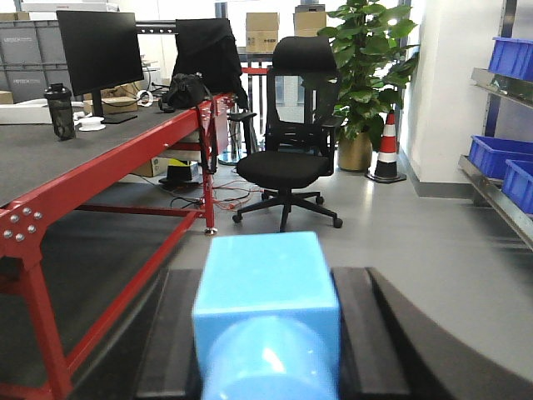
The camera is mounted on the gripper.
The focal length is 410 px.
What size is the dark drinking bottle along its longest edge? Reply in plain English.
0.21 metres.

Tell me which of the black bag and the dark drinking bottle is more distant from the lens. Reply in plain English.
The farther one is the black bag.

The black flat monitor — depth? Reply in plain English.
Estimated at 1.71 metres.

